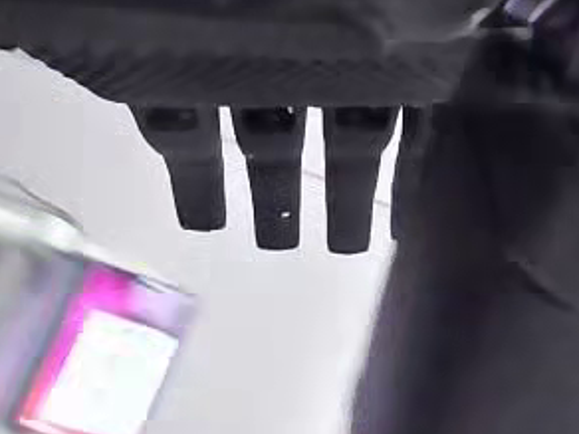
In this photo, of pixel 141,429 and pixel 270,54, the more distant one is pixel 141,429.
In the real scene, pixel 270,84 and pixel 270,54 are separated by 1.2 centimetres, point to point.
The estimated depth of pixel 270,84 from the camera is 7.9 centimetres.
